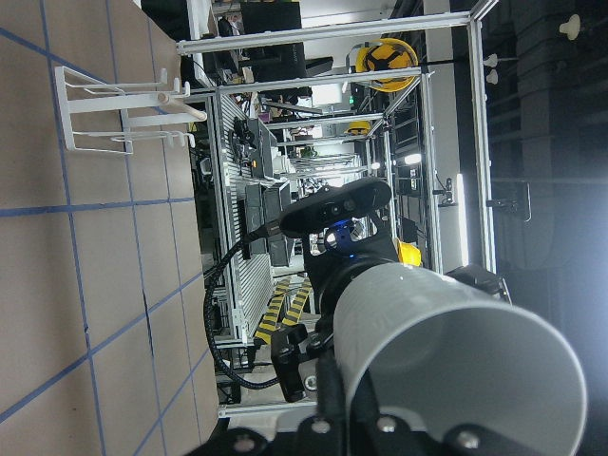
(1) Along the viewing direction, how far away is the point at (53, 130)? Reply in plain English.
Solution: Relative to the camera, the point at (53, 130) sits at a depth of 26.7 in.
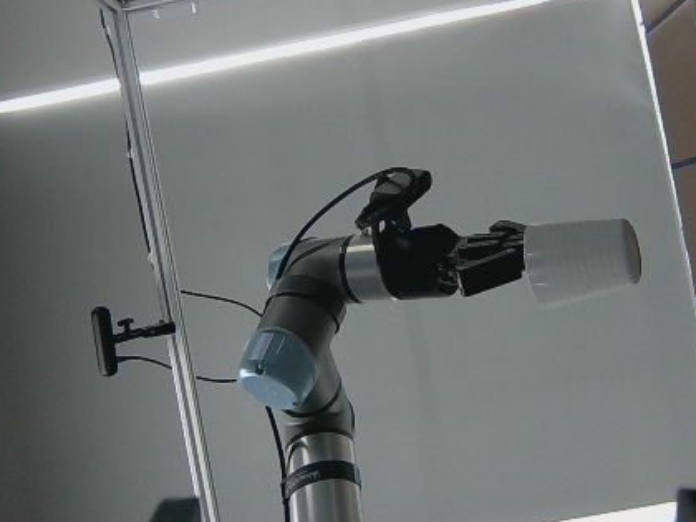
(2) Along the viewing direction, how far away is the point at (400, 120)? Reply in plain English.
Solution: Relative to the camera, the point at (400, 120) sits at a depth of 87.8 in.
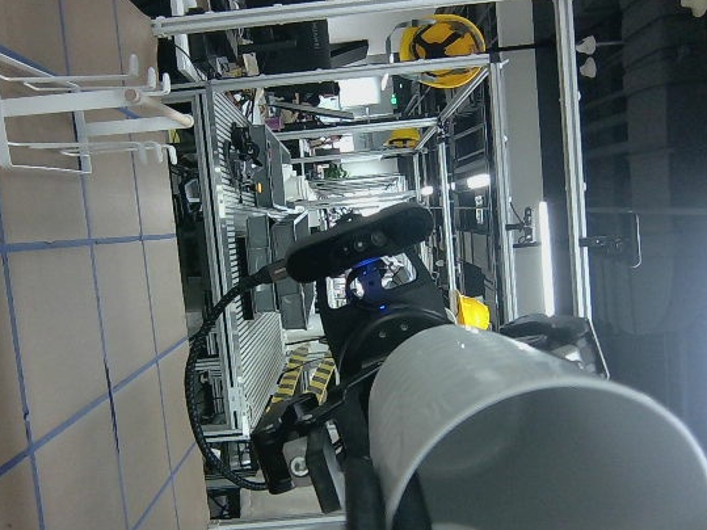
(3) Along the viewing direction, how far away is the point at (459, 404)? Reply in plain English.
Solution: Relative to the camera, the point at (459, 404) sits at a depth of 5.3 in.
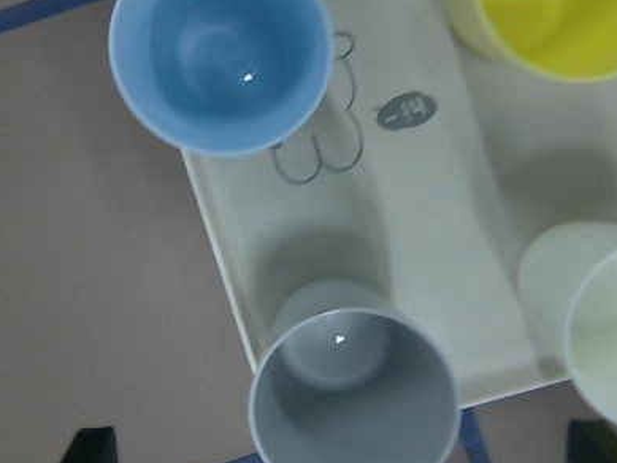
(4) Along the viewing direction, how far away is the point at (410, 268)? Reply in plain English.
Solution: Relative to the camera, the point at (410, 268) sits at a depth of 13.7 in.
